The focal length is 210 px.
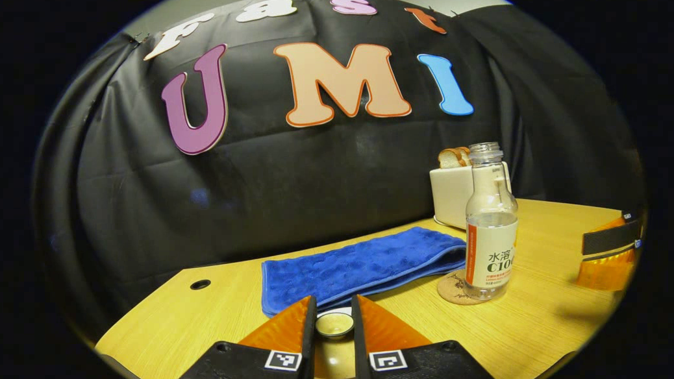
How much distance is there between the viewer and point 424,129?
53.0 cm

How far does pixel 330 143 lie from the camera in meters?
0.488

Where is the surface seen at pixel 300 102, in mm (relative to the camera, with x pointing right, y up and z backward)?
(-85, 242, -459)

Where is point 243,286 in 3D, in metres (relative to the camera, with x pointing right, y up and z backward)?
(-0.179, -0.205, -0.324)

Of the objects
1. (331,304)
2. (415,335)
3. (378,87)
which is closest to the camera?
(415,335)

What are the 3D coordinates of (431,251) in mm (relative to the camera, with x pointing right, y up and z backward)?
(140, -101, -270)

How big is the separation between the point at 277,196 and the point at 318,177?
112 millimetres

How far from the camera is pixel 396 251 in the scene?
0.313 meters

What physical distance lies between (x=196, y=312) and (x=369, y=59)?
2.532 feet

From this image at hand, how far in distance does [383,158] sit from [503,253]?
40.3 centimetres

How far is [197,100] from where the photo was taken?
40.3cm

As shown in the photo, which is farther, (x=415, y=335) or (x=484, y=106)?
(x=484, y=106)

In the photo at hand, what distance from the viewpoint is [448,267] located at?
25.6 cm

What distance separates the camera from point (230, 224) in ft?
1.559

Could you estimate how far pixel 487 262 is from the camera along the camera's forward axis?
0.162m

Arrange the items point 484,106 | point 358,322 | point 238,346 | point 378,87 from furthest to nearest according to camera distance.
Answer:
1. point 484,106
2. point 378,87
3. point 358,322
4. point 238,346

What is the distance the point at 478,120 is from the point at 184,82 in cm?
93.1

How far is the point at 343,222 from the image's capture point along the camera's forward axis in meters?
0.532

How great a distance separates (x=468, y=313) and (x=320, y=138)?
1.556 ft

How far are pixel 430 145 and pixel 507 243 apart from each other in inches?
17.55

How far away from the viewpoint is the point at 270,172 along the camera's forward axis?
0.475 metres

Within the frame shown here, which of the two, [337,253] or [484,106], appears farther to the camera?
[484,106]

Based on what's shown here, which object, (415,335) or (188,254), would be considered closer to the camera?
(415,335)
